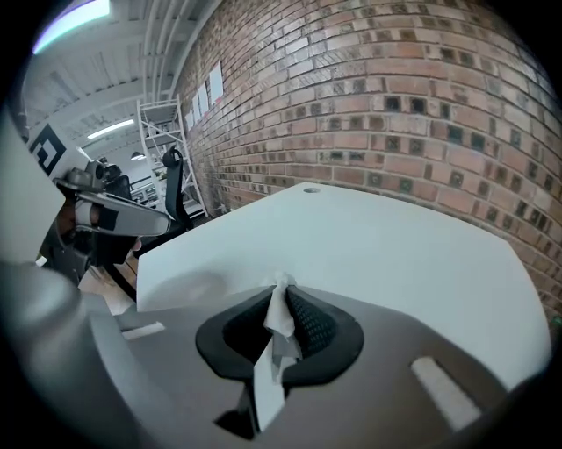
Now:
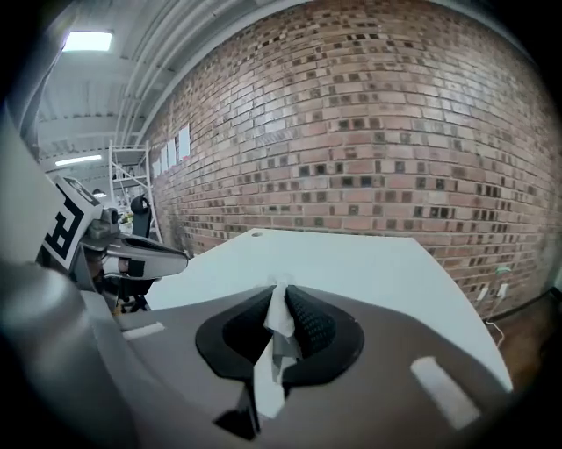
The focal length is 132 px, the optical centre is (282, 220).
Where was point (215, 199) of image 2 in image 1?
[255, 144]
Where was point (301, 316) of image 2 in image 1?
on the gripper
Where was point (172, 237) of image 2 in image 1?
[210, 190]
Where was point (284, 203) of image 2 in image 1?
[357, 148]
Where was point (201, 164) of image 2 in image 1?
[237, 102]
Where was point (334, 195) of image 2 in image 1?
[434, 150]
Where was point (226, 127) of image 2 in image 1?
[269, 51]
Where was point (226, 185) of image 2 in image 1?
[270, 123]
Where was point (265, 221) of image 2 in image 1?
[323, 173]
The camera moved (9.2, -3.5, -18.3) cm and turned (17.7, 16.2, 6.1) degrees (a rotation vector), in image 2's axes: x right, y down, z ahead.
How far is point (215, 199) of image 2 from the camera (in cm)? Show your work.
In image 1: (255, 144)
Lens distortion: too large to triangulate
Depth by eye ≈ 88.6 cm
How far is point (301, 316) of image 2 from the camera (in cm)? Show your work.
In image 1: it moves with the camera, so can't triangulate
Depth by eye ≈ 7.5 cm
